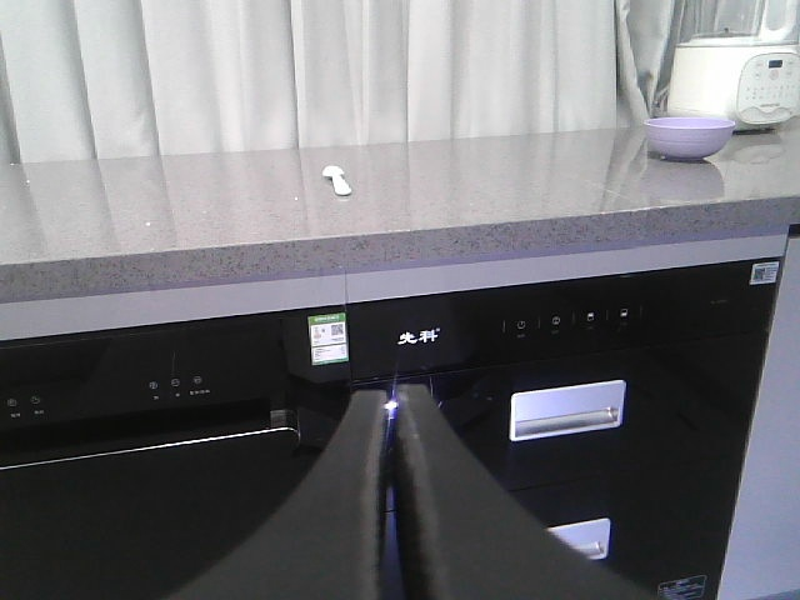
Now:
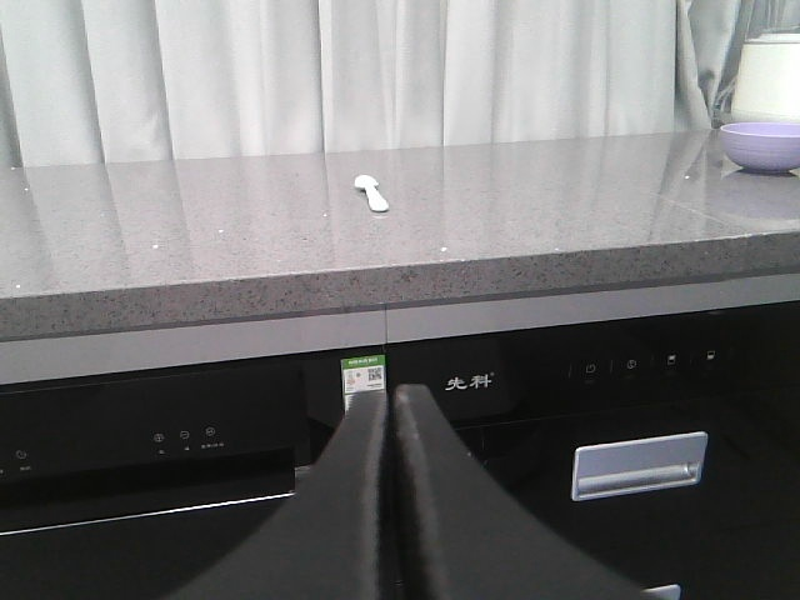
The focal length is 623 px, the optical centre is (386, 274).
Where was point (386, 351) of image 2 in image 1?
[347, 310]
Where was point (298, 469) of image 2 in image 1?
[273, 412]
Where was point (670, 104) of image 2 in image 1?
[613, 103]
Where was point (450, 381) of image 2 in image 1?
[402, 336]
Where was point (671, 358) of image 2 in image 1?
[590, 315]
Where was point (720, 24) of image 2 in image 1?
[656, 30]
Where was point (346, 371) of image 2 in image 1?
[313, 327]
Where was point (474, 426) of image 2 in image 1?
[424, 375]
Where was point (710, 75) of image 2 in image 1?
[649, 76]
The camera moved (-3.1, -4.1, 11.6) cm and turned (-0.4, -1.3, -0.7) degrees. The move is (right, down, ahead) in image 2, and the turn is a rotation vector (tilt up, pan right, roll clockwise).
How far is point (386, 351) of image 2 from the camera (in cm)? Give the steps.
In image 1: (347, 310)
Lens distortion: small
Corrected for the turn = (347, 310) rotated by (0.4, 1.3, 0.7) degrees = (361, 305)
Parallax in y = 305 - 351 = -46 px
Pixels from centre = 305 - 274 = 31 px
Depth = (focal length * move down - pixels from centre * move ahead) / parallax = (623 * (-4.1) - 31 * 11.6) / (-46) = (-2554.3 - 359.6) / (-46) = -2913.9 / (-46) = 63.3 cm
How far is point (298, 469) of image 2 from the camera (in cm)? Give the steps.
In image 1: (273, 412)
Lens distortion: small
Corrected for the turn = (273, 412) rotated by (0.4, 1.3, 0.7) degrees = (286, 406)
Parallax in y = 406 - 469 = -63 px
Pixels from centre = 406 - 274 = 132 px
Depth = (focal length * move down - pixels from centre * move ahead) / parallax = (623 * (-4.1) - 132 * 11.6) / (-63) = (-2554.3 - 1531.2) / (-63) = -4085.5 / (-63) = 64.8 cm
